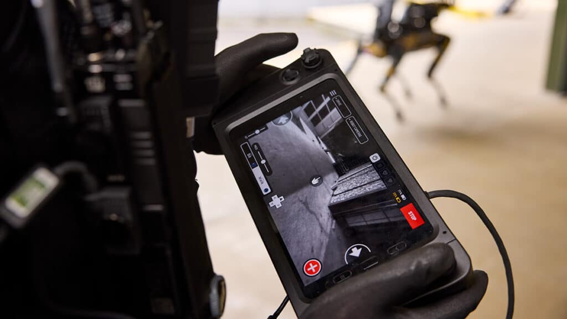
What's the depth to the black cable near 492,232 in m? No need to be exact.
0.83m

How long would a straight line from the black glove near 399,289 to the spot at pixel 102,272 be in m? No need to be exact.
0.23m

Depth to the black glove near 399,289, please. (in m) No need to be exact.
0.68m

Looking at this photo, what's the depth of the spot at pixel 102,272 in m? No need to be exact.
0.66m

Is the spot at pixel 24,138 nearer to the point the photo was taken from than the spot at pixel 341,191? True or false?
true

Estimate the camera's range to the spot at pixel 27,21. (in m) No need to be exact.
0.62m

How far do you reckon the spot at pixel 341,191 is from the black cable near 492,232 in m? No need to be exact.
0.16m

